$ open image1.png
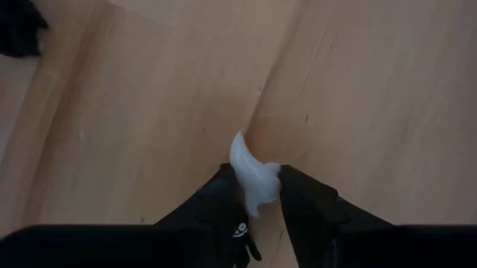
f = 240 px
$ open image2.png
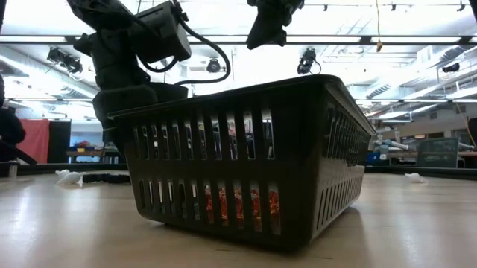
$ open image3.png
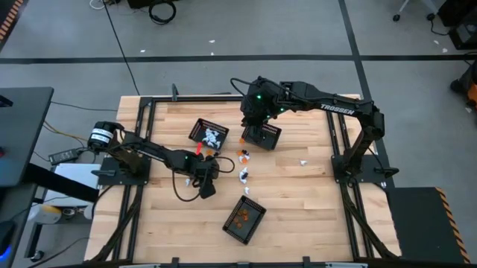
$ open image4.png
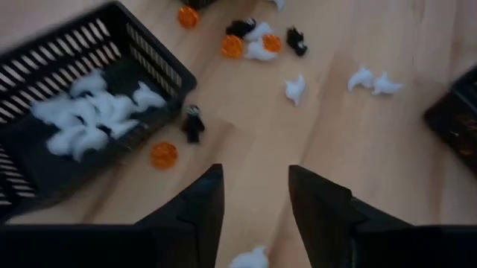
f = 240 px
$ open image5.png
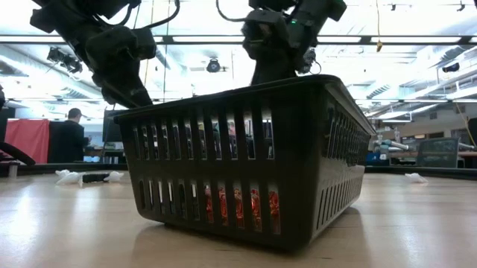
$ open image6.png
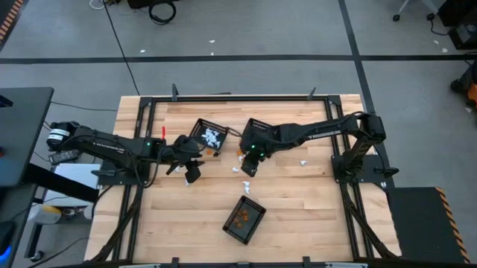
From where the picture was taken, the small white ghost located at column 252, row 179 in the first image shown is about 4 inches away.
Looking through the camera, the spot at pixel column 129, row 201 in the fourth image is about 8 inches away.
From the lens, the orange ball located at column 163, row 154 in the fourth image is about 8 inches away.
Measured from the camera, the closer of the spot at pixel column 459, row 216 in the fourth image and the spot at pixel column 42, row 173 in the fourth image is the spot at pixel column 42, row 173 in the fourth image.
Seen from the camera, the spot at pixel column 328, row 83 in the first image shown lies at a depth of 4 inches.
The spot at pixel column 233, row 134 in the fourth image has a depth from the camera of 9 inches.
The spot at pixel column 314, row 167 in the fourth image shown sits 9 inches from the camera.
